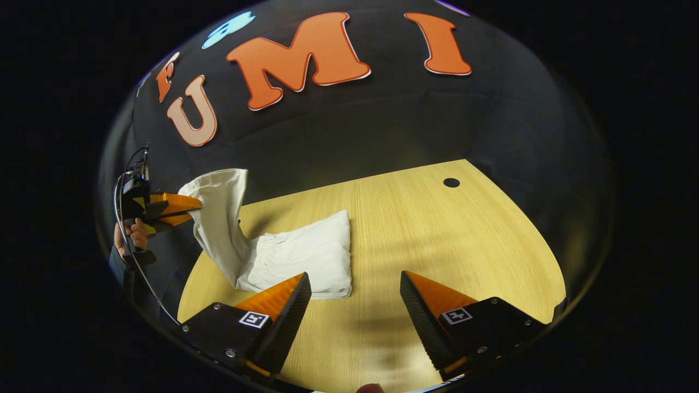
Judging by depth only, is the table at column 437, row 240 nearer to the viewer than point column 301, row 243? yes
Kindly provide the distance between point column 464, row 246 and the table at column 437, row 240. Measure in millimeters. 65 millimeters
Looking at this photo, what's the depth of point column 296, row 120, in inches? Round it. 18 inches
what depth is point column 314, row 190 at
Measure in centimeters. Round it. 67 centimeters
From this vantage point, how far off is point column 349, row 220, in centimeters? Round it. 48 centimeters
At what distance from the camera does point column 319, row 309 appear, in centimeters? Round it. 28 centimeters
